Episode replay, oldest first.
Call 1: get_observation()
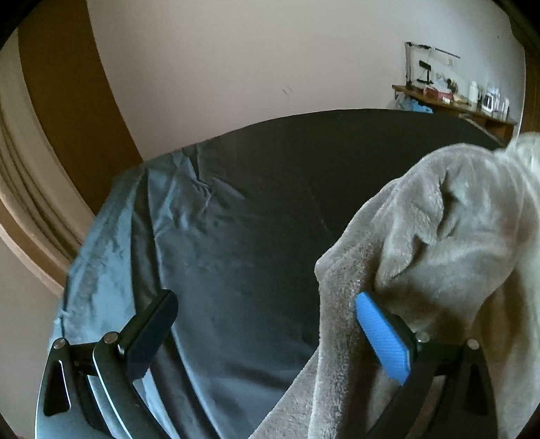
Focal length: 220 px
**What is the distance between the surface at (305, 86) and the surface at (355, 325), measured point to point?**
They're about 168 centimetres apart.

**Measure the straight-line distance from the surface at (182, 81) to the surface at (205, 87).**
About 17 centimetres.

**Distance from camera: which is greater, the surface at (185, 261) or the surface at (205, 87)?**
The surface at (205, 87), by depth.

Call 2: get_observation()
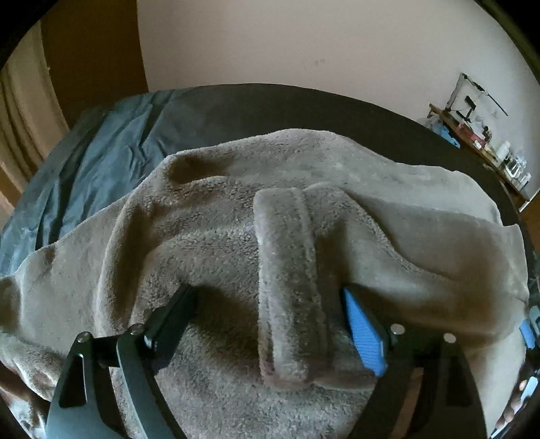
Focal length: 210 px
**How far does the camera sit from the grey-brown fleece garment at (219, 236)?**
Somewhere near 12 centimetres.

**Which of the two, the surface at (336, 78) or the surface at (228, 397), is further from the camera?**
I think the surface at (336, 78).

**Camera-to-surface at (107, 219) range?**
It's about 12 centimetres away.

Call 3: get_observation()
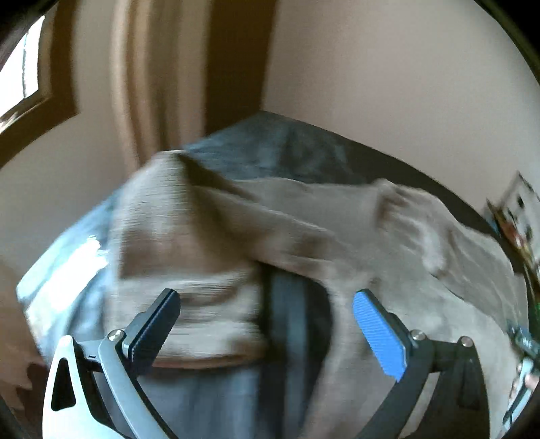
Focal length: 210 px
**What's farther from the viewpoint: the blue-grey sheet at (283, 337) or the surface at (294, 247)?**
Farther: the surface at (294, 247)

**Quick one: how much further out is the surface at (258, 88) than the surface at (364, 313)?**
My estimate is 117 centimetres.

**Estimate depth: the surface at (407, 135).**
Approximately 118 centimetres.

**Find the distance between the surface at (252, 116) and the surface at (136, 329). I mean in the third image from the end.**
I'd say 163 centimetres.

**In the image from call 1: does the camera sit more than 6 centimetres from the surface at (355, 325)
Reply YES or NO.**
YES

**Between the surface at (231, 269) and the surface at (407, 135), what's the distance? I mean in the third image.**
They're about 164 centimetres apart.

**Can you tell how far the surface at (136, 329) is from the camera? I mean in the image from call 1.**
The surface at (136, 329) sits about 6 centimetres away.

